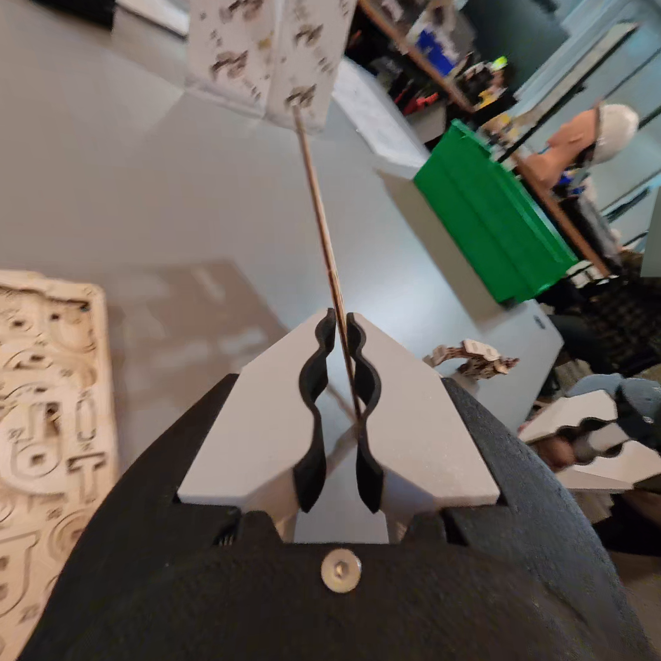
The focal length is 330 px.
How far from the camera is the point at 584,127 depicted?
56.20 inches

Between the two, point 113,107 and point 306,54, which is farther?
point 306,54

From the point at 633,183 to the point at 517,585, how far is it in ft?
22.81

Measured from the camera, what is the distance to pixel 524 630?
0.136 feet

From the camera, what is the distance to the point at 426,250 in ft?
1.50

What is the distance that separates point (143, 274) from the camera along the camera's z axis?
18.6 centimetres

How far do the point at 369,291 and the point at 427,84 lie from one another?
302.1 centimetres

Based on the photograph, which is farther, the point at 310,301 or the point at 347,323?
the point at 310,301

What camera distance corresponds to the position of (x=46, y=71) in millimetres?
221

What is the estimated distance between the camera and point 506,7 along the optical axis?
439.0 cm

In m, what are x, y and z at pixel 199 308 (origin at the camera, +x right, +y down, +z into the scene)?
(-0.074, -0.013, 0.195)

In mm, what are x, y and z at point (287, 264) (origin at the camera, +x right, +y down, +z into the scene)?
(-32, -51, 264)

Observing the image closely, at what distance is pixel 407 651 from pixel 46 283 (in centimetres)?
17.4

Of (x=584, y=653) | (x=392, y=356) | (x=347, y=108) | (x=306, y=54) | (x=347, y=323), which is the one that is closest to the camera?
(x=584, y=653)

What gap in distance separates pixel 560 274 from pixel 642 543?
449 mm

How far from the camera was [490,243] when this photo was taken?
0.52 m

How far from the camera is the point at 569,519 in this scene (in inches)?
2.25

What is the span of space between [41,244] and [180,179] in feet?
0.35

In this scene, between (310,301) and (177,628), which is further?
(310,301)

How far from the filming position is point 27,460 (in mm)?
111

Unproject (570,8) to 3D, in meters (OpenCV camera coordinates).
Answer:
(3.454, -4.593, 4.773)

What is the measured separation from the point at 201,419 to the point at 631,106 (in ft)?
23.26

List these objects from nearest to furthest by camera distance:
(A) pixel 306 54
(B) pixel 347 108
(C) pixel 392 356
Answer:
(C) pixel 392 356, (A) pixel 306 54, (B) pixel 347 108
